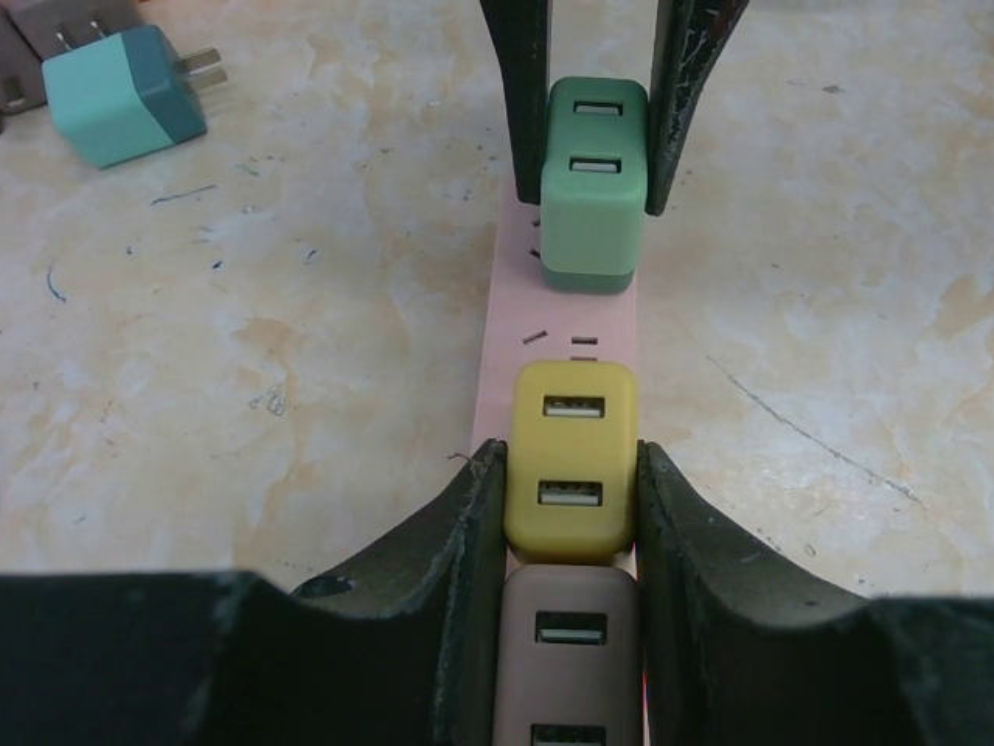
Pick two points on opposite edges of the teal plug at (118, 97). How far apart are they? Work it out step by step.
Real size ~ 6.1 cm
Edges: (54, 118), (215, 67)
Size in the image = sqrt((215 - 54)**2 + (118 - 67)**2) = 169 px
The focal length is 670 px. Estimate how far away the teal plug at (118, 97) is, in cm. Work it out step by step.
Depth = focal length * real size / size in the image = 670 * 6.1 / 169 = 24.2 cm
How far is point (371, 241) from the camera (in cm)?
24.4
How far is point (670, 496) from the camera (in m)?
0.109
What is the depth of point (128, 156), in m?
0.260
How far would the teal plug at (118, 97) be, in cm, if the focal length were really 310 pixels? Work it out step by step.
Depth = focal length * real size / size in the image = 310 * 6.1 / 169 = 11.2 cm
